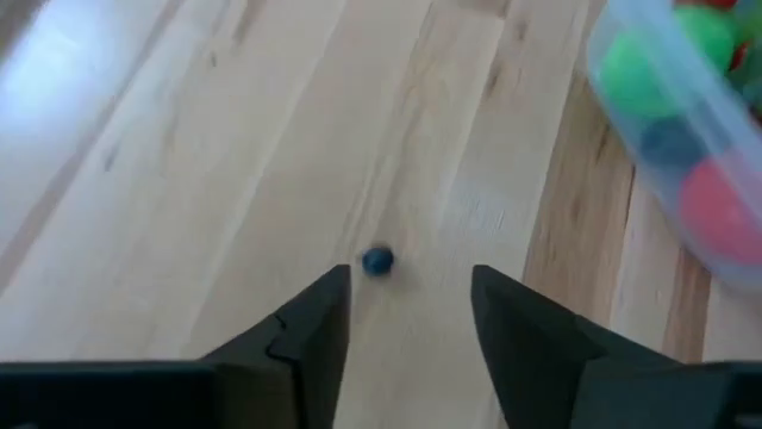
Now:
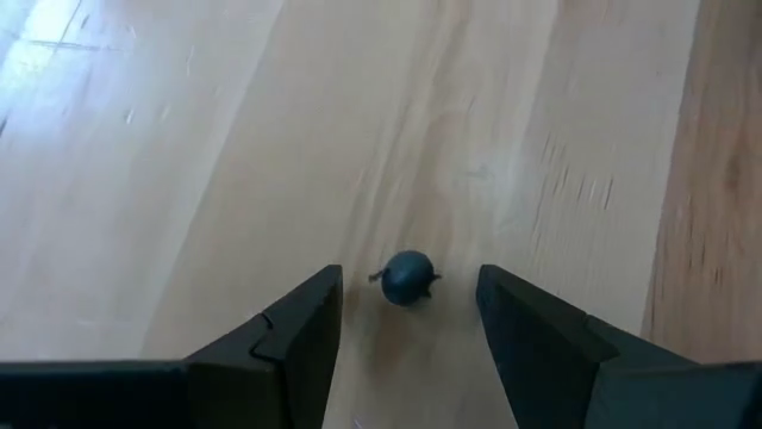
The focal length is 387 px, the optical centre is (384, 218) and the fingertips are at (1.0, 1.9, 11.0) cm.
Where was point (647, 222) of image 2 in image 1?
[524, 235]
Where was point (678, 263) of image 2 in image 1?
[540, 259]
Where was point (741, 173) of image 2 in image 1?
[580, 209]
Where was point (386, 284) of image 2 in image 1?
[365, 264]
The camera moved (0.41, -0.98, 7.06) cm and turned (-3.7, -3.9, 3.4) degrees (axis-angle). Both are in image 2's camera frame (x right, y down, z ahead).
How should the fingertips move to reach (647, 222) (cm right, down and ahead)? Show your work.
In image 1: (524, 235)
Lens distortion: small
Without the rotation = (524, 235) rotated by (3.7, 3.9, -3.4) degrees = (555, 201)
Disparity in x = 555 - 647 = -92 px
Pixels from centre = 555 - 384 = 171 px
Depth = (focal length · move right - pixels from centre · move ahead) / disparity = (387 · 0.41 - 171 · 7.06) / (-92) = (158.67 - 1207.26) / (-92) = -1048.59 / (-92) = 11.4 cm
Right of the camera = (x - centre x) · depth / focal length = (647 - 384) · 11.4 / 387 = 7.7 cm
Down from the camera = (y - centre y) · depth / focal length = (222 - 218) · 11.4 / 387 = 0.1 cm
From the fingertips = (right, down, depth) - fingertips = (7.7, 0.1, 11.4) - (1.0, 1.9, 11.0) = (6.7, -1.8, 0.4) cm
Between the fingers? no
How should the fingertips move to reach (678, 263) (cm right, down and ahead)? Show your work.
In image 1: (540, 259)
Lens distortion: small
Without the rotation = (540, 259) rotated by (3.7, 3.9, -3.4) degrees = (572, 224)
Disparity in x = 572 - 678 = -106 px
Pixels from centre = 572 - 384 = 188 px
Depth = (focal length · move right - pixels from centre · move ahead) / disparity = (387 · 0.41 - 188 · 7.06) / (-106) = (158.67 - 1327.28) / (-106) = -1168.61 / (-106) = 11.0 cm
Right of the camera = (x - centre x) · depth / focal length = (678 - 384) · 11.0 / 387 = 8.4 cm
Down from the camera = (y - centre y) · depth / focal length = (263 - 218) · 11.0 / 387 = 1.3 cm
From the fingertips = (right, down, depth) - fingertips = (8.4, 1.3, 11.0) - (1.0, 1.9, 11.0) = (7.4, -0.6, 0.0) cm
Between the fingers? no
